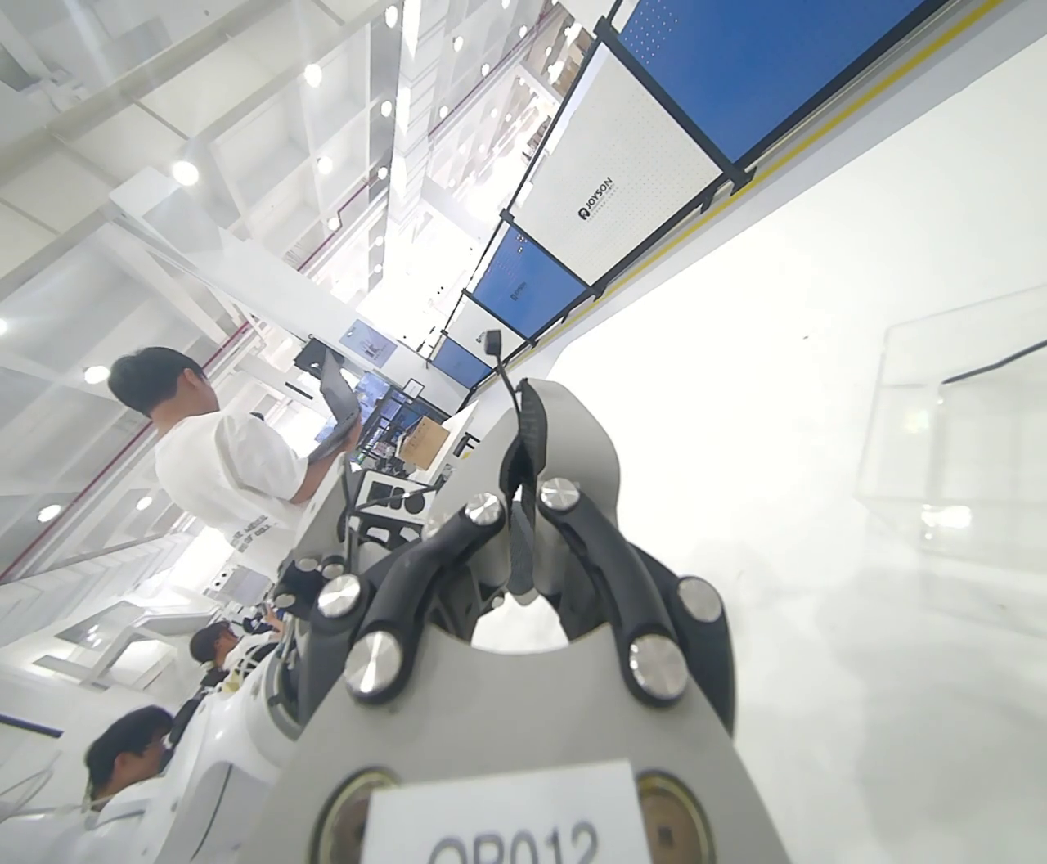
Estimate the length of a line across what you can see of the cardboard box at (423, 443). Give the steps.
Actual size ≈ 22.4 cm
Endpoints: (411, 463), (436, 423)
Size in the image = sqrt((436 - 411)^2 + (463 - 423)^2) = 47 px
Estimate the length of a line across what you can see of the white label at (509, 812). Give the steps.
Actual size ≈ 3.4 cm
Endpoints: (369, 812), (640, 812)
Size in the image = 640 - 369 = 271 px
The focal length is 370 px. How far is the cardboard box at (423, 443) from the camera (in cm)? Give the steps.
Distance = focal length * actual size / size in the image = 370 * 22.4 / 47 = 176.3 cm
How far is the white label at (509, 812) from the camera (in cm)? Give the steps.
Distance = focal length * actual size / size in the image = 370 * 3.4 / 271 = 4.6 cm
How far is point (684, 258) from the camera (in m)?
2.151
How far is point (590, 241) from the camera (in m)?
2.821
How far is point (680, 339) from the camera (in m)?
0.416
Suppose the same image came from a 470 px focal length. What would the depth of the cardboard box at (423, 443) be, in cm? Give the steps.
Distance = focal length * actual size / size in the image = 470 * 22.4 / 47 = 224.0 cm
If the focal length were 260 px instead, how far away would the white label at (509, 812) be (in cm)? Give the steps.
Distance = focal length * actual size / size in the image = 260 * 3.4 / 271 = 3.3 cm
